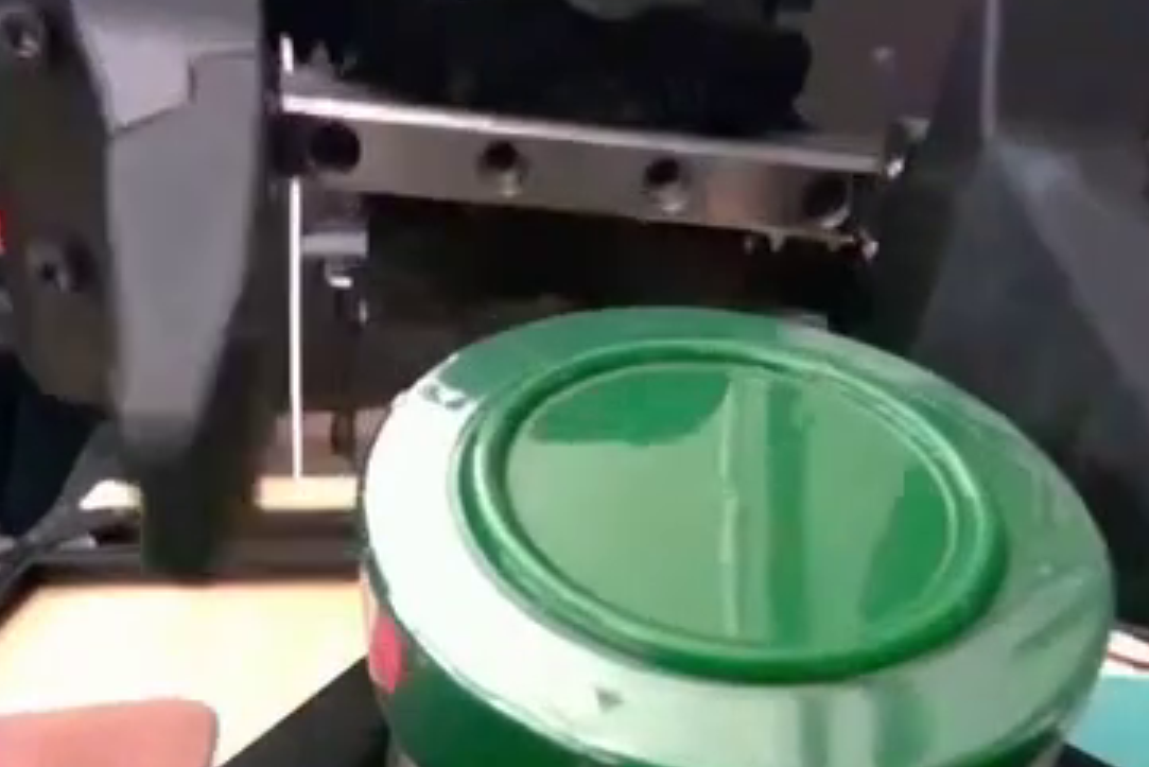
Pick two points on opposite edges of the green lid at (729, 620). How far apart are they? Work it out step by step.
Real size ≈ 4.4 cm
Edges: (365, 499), (1056, 729)
Size in the image = √((1056 - 365)² + (729 - 499)²) = 728 px
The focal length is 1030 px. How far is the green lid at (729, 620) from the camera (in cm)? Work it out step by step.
Depth = focal length × real size / size in the image = 1030 × 4.4 / 728 = 6.2 cm
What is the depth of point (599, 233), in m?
0.14
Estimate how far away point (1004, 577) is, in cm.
6.4
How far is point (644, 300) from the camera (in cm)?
15.0
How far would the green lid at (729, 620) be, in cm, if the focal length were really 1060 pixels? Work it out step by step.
Depth = focal length × real size / size in the image = 1060 × 4.4 / 728 = 6.4 cm
